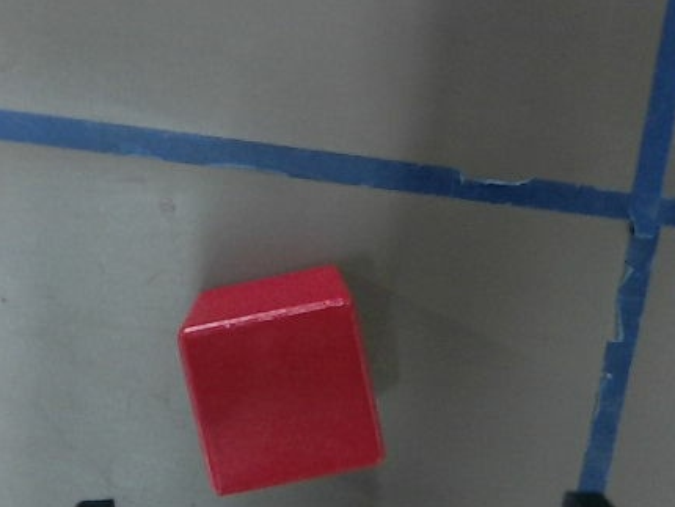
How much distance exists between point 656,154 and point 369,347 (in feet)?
0.370

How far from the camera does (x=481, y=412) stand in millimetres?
255

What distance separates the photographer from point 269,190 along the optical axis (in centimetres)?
23.6

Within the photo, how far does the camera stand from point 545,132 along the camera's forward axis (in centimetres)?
24.0

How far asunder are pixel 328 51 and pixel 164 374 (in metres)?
0.120

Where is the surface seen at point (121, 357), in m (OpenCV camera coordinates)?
(-0.073, 0.035, 0.242)

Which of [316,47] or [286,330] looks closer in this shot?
[286,330]

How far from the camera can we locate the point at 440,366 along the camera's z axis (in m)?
0.251

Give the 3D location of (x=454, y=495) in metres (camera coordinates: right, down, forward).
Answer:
(0.041, 0.085, 0.260)

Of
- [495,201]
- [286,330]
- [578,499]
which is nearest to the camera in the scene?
[578,499]

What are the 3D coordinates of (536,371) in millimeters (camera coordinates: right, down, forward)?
(67, 40, 254)

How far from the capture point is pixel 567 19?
0.234 m

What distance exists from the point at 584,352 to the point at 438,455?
6.1 cm

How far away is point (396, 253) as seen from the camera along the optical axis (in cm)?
24.3

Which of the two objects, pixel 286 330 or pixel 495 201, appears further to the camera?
pixel 495 201

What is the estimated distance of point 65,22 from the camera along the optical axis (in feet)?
0.727

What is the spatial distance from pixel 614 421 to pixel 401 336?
81 millimetres

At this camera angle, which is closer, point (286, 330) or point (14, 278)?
point (286, 330)

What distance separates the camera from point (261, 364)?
0.195m

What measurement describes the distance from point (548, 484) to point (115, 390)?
15.5 cm

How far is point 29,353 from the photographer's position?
0.239 meters

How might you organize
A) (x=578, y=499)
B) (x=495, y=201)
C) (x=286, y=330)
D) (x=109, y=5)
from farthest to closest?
(x=495, y=201) → (x=109, y=5) → (x=286, y=330) → (x=578, y=499)
